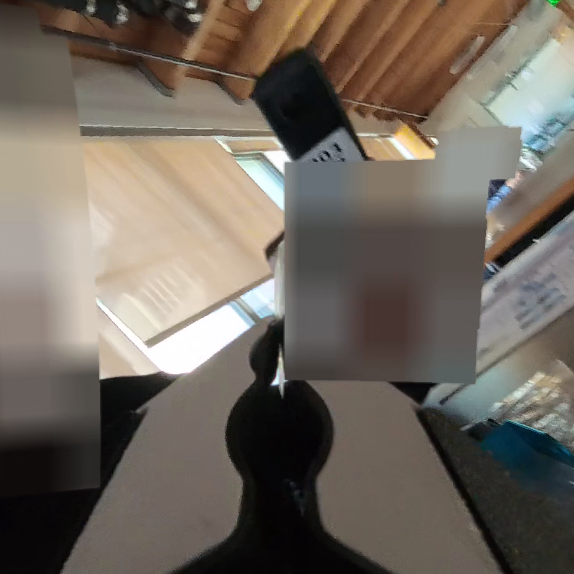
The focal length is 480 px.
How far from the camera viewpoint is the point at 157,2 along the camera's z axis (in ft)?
11.611

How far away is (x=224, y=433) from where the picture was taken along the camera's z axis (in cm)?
8.6

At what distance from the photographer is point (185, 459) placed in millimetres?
80

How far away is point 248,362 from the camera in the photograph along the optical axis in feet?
0.357

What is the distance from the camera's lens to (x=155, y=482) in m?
0.074

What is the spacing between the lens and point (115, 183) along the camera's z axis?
300.8cm

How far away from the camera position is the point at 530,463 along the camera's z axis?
279 mm

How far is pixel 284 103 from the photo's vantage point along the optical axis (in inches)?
12.29

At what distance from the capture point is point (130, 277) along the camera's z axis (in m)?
2.513
